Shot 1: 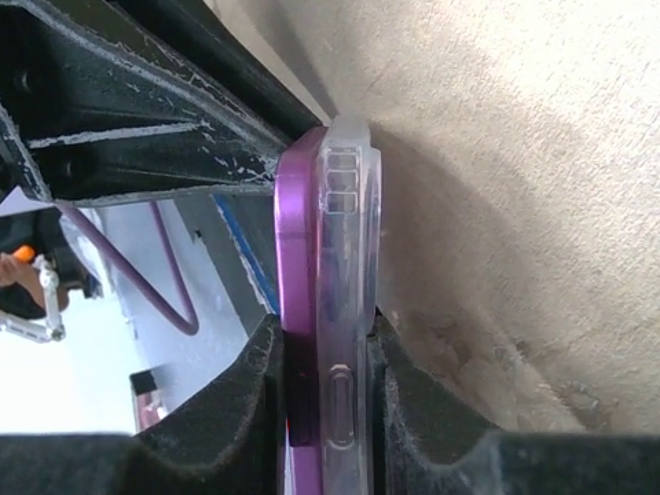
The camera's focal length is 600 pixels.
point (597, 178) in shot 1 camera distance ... 11 centimeters
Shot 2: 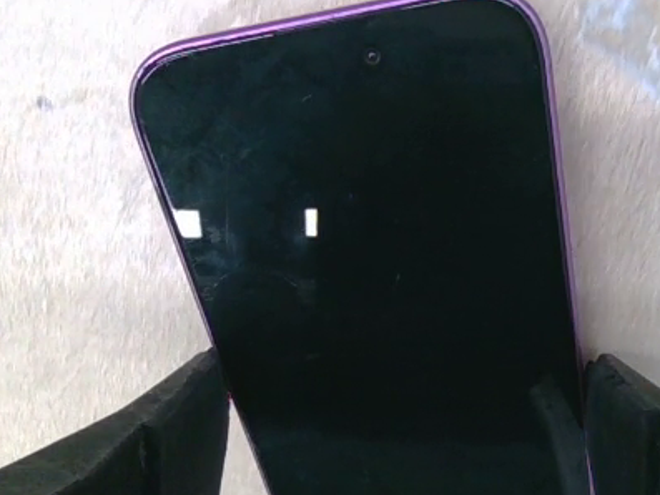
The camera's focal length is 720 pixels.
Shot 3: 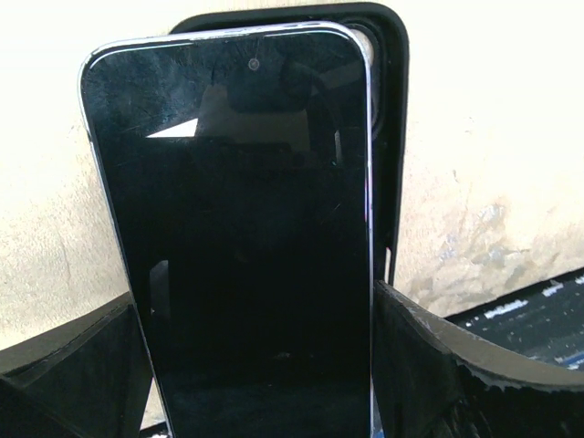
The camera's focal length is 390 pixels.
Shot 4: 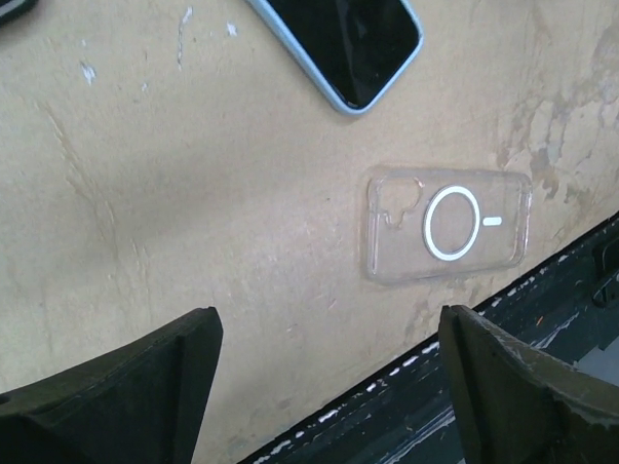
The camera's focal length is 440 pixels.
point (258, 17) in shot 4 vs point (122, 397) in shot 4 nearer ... Point (122, 397) in shot 4
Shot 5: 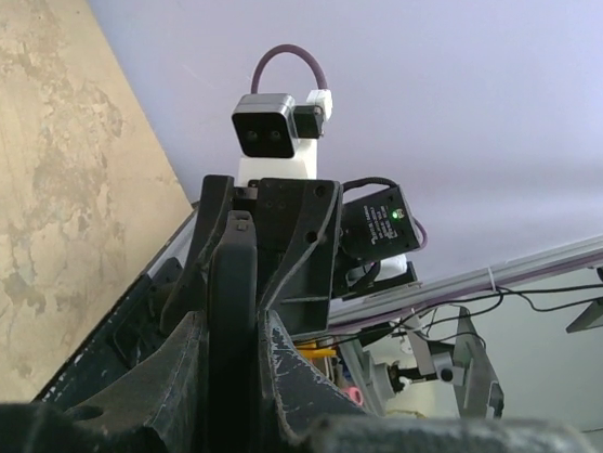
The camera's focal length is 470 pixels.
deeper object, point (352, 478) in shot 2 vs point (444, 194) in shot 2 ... Point (352, 478) in shot 2
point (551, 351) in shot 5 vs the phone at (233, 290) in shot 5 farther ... Point (551, 351) in shot 5
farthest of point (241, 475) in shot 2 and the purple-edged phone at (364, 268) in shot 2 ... Point (241, 475) in shot 2
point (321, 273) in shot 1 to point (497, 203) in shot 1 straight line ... 5 centimeters
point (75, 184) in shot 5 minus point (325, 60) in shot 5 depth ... -19 centimeters
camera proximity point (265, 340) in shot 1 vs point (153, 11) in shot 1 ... Point (265, 340) in shot 1
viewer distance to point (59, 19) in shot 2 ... 14 centimeters
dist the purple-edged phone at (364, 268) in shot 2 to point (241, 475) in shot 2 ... 7 centimeters
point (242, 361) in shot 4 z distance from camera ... 26 centimeters
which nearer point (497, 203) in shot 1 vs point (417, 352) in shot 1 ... Point (497, 203) in shot 1
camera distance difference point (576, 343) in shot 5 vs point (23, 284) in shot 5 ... 240 centimeters
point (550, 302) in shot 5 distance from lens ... 83 centimeters
